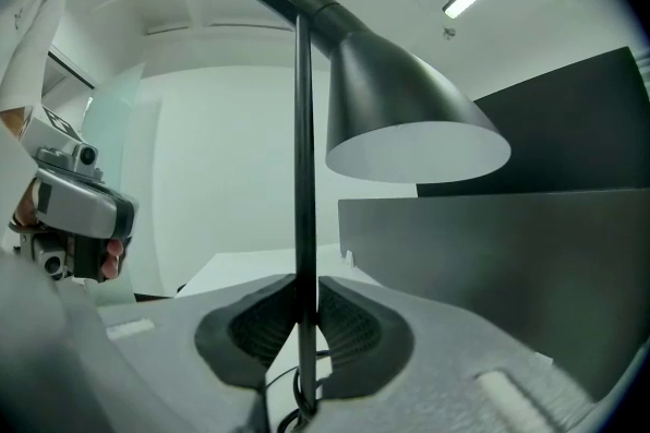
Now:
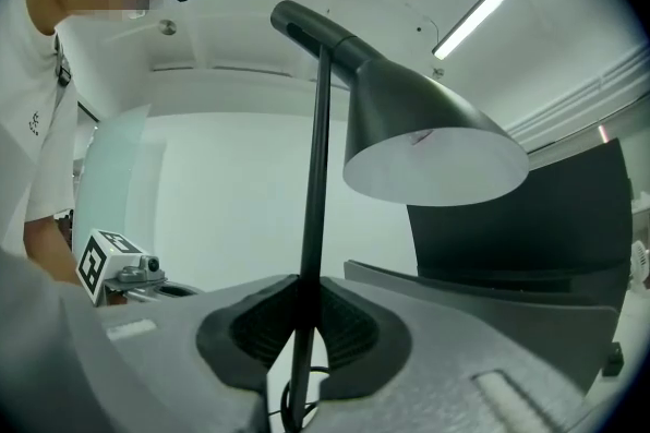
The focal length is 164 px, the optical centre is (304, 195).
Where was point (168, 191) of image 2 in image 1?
[165, 147]
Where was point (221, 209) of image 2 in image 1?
[218, 162]
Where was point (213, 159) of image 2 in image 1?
[210, 113]
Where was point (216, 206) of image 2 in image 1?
[213, 159]
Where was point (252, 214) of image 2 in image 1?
[249, 166]
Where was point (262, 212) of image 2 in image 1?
[259, 164]
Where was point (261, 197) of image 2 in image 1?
[258, 150]
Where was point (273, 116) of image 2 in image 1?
[272, 69]
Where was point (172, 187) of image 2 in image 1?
[169, 143]
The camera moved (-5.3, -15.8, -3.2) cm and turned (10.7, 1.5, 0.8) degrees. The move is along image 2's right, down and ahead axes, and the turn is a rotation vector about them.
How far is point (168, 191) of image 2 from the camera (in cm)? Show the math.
Same point in image 1: (165, 147)
Lens distortion: too large to triangulate
Estimated depth ≈ 133.4 cm
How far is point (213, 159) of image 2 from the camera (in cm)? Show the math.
Same point in image 1: (210, 113)
Lens distortion: too large to triangulate
Estimated depth ≈ 151.6 cm
